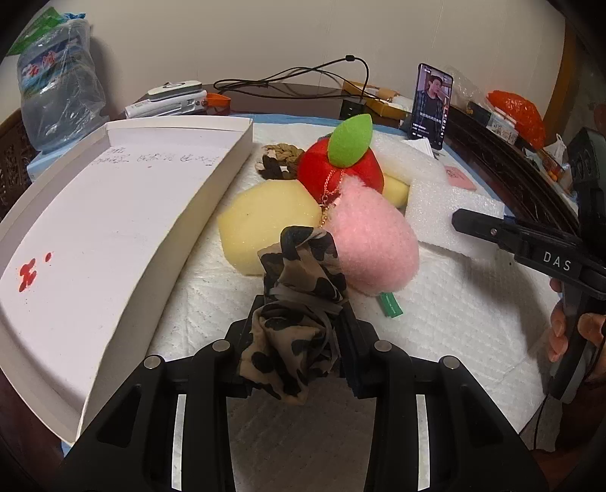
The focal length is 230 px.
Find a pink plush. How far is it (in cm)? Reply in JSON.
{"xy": [369, 242], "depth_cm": 12.1}
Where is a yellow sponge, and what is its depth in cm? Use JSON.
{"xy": [265, 223], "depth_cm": 13.1}
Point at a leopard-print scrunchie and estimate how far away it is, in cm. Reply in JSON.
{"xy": [295, 341], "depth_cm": 7.3}
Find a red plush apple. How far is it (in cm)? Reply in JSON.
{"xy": [340, 167], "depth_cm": 16.2}
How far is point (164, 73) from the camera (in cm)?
47.7
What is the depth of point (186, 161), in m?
0.225
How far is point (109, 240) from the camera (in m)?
0.144
